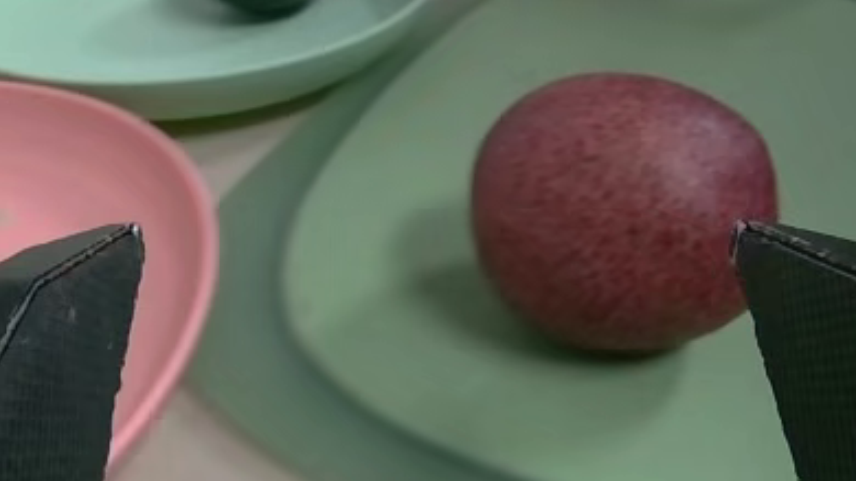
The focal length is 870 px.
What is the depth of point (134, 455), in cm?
16.7
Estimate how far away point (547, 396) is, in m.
0.173
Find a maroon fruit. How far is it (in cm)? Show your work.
Location: (615, 183)
Endpoints: (472, 213), (775, 213)
Apparent size = 775 - 472 = 303 px
Actual size ≈ 6.0 cm
Distance from the camera = focal length × actual size / apparent size = 870 × 6.0 / 303 = 17.2 cm
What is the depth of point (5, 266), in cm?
8.1
